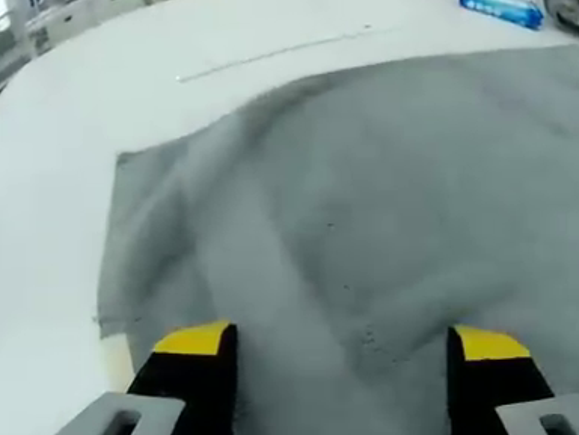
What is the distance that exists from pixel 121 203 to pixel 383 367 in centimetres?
17.5

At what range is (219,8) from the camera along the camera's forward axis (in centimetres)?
47.5

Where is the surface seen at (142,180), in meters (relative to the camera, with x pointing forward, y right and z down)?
(0.195, -0.098, -0.023)

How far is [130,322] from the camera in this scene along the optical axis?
0.135 m

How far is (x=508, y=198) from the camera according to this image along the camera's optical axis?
15.3cm

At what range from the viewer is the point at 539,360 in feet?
0.316

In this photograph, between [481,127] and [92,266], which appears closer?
[92,266]

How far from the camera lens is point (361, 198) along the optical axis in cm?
16.4

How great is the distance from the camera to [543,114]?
20.0 centimetres

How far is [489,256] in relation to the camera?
13.4 centimetres

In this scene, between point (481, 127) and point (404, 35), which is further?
point (404, 35)

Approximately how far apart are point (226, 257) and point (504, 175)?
168mm

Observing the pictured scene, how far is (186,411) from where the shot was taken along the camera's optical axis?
0.223 ft

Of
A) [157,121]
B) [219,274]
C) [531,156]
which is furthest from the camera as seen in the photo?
[157,121]

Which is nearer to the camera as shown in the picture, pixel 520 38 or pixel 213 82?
pixel 213 82

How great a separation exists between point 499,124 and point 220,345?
23.2 centimetres

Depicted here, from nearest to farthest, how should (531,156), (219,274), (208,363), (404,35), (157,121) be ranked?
(208,363), (219,274), (531,156), (157,121), (404,35)

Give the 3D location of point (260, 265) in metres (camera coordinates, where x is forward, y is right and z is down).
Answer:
(0.147, -0.014, 0.022)

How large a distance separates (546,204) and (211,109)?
249mm

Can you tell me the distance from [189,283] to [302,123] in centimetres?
12.7

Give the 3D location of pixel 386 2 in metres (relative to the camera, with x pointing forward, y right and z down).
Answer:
(0.432, 0.152, -0.362)

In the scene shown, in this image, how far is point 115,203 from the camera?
0.615 ft

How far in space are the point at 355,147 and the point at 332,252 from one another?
0.076m
